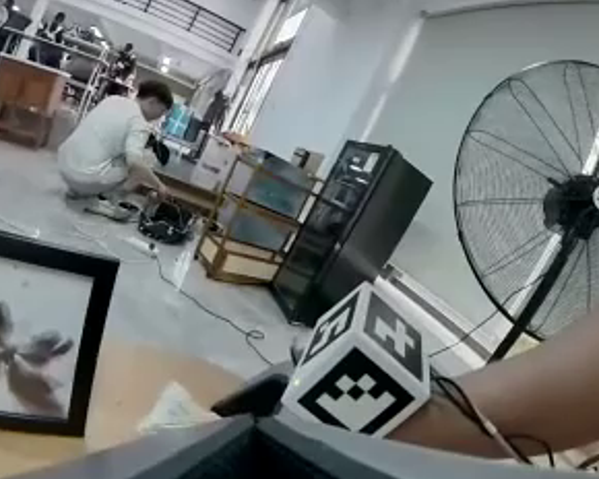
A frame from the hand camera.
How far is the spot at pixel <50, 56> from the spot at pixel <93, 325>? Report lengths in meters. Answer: 3.94 meters
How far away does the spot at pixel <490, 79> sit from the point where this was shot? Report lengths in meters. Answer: 1.83 meters
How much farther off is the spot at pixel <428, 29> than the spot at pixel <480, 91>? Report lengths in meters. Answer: 0.51 meters
